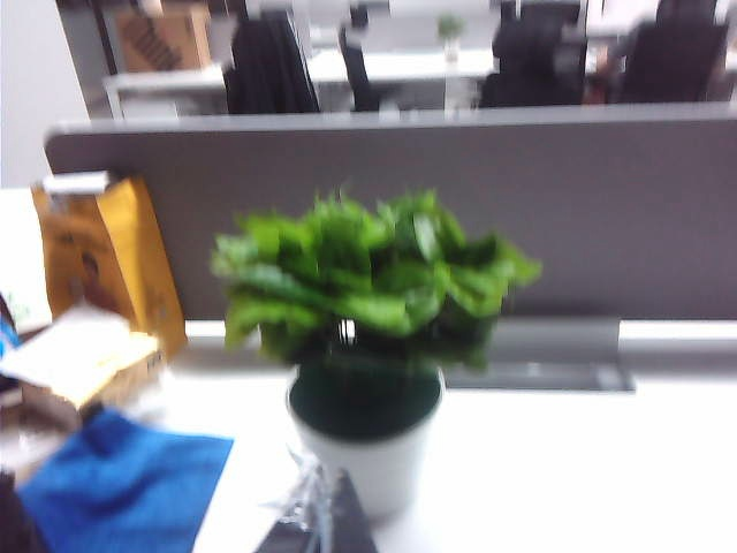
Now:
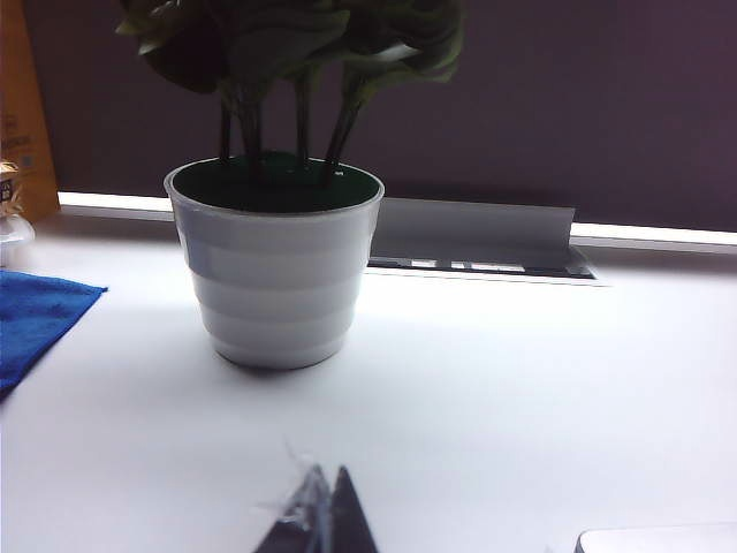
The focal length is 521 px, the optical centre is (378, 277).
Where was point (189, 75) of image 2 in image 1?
[300, 359]
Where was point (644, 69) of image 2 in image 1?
[678, 198]
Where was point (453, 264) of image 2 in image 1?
[508, 382]
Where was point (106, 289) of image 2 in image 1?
[234, 440]
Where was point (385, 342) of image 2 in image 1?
[452, 487]
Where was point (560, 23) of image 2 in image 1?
[594, 170]
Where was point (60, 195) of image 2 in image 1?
[186, 325]
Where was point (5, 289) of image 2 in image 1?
[169, 451]
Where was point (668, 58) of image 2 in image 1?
[702, 186]
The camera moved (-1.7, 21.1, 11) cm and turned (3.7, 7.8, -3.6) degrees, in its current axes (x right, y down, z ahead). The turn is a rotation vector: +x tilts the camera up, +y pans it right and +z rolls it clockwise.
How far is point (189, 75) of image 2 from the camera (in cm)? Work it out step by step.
Same point in image 1: (300, 359)
Lens distortion: small
Without the rotation = (300, 359) rotated by (-3.7, -7.8, 3.6) degrees = (218, 389)
Disparity in y = 389 - 75 = 314 px
Pixels from centre = 389 - 277 = 112 px
Depth = (focal length * move down - pixels from centre * move ahead) / disparity = (521 * 21.1 - 112 * 11) / 314 = (10993.1 - 1232) / 314 = 9761.1 / 314 = 31.1 cm
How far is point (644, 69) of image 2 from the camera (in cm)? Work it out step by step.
Same point in image 1: (678, 198)
Lens distortion: small
Without the rotation = (678, 198) rotated by (-3.7, -7.8, 3.6) degrees = (591, 252)
Disparity in y = 252 - 69 = 183 px
Pixels from centre = 252 - 277 = -25 px
Depth = (focal length * move down - pixels from centre * move ahead) / disparity = (521 * 21.1 - (-25) * 11) / 183 = (10993.1 - (-275)) / 183 = 11268.1 / 183 = 61.6 cm
